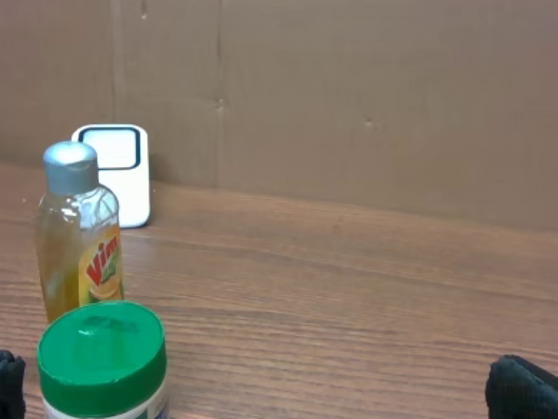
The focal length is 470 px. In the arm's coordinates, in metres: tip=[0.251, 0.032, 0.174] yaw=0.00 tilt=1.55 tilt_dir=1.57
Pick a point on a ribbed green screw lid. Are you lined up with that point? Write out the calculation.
Ribbed green screw lid: pixel (103, 342)
Where the gripper would land if lowered vertically: below the picture
Error right in the picture ~ -0.081 m
Error up in the picture ~ 0.120 m
Picture right, in the arm's axes = (cos(yaw), sin(yaw)) = (cos(0.00), sin(0.00)) = (1.000, 0.000)
Picture up, in the arm's axes = (-sin(yaw), cos(yaw)) = (0.000, 1.000)
Move = error right * picture right + error up * picture up = -0.081 * (1.000, 0.000) + 0.120 * (0.000, 1.000) = (-0.081, 0.120) m
Goal = tip + move = (0.251, 0.032) + (-0.081, 0.120) = (0.170, 0.152) m
Distance to move = sqrt((-0.081)**2 + 0.120**2) = 0.145 m
Lined up (within 0.02 m)? 0.145 >= 0.02, so no
